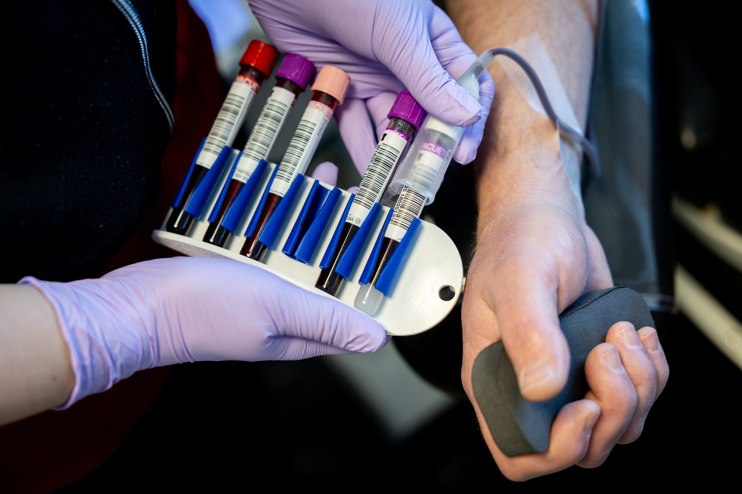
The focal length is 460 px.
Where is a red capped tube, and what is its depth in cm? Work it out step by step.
Pixel: (226, 124)
Endpoints: (173, 232), (266, 44)
Size in pixels = √((266 - 173)² + (232 - 44)²) = 210 px
Real size ≈ 12.5 cm
Distance = focal length · real size / size in pixels = 460 · 12.5 / 210 = 27.4 cm
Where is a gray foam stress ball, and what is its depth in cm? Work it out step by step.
Pixel: (582, 338)
Endpoints: (490, 429), (632, 289)
Size in pixels = √((632 - 490)² + (429 - 289)²) = 199 px
Real size ≈ 8.9 cm
Distance = focal length · real size / size in pixels = 460 · 8.9 / 199 = 20.6 cm
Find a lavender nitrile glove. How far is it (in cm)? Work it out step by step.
Pixel: (194, 319)
Endpoints: (58, 319), (372, 319)
Size in pixels = 372 - 58 = 314 px
Real size ≈ 15.6 cm
Distance = focal length · real size / size in pixels = 460 · 15.6 / 314 = 22.9 cm
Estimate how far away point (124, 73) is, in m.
0.22
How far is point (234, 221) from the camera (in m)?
0.25
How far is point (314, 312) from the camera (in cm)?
23.6
